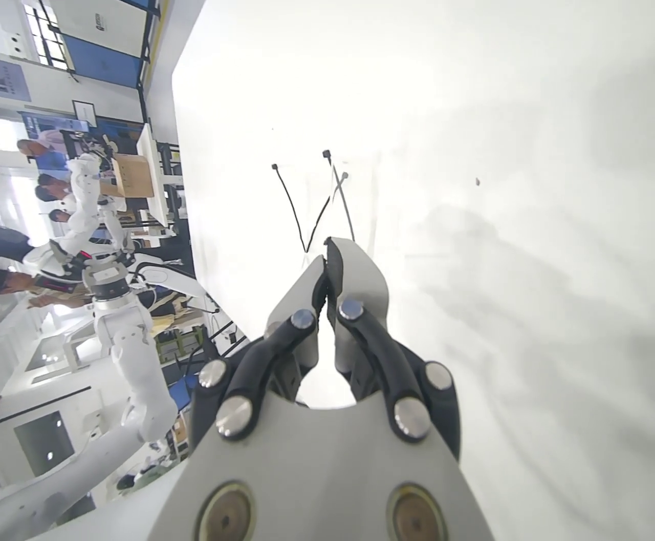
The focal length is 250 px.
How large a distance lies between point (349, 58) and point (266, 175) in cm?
16.8

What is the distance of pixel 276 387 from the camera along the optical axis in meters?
0.073

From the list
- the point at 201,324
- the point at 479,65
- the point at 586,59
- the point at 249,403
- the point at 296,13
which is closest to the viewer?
the point at 249,403

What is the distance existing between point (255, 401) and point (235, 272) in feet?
1.405

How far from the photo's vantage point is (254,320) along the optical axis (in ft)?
1.349

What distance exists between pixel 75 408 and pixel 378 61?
20.633 ft

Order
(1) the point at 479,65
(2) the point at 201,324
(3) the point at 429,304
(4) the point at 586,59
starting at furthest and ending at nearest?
(2) the point at 201,324, (3) the point at 429,304, (1) the point at 479,65, (4) the point at 586,59

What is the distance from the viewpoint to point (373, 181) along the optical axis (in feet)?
0.611

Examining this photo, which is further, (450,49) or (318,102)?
(318,102)

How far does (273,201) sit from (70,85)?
4954mm

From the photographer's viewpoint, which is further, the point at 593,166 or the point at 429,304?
the point at 429,304

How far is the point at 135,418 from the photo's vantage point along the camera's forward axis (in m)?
0.555

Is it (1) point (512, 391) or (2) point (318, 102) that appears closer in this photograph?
(1) point (512, 391)

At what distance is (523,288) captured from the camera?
12.5cm

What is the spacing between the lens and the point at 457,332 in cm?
15.4

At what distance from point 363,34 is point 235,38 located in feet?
0.814

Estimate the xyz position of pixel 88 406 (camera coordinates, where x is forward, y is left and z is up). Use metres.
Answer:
(3.883, 4.225, -2.556)

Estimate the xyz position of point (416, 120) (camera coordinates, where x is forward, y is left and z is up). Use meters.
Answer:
(0.154, -0.057, 0.092)

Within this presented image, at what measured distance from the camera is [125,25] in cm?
259.9

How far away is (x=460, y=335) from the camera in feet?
0.500

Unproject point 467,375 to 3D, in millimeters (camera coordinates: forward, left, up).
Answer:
(153, -90, -78)

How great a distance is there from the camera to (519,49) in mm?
112

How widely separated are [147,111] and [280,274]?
4.992 m
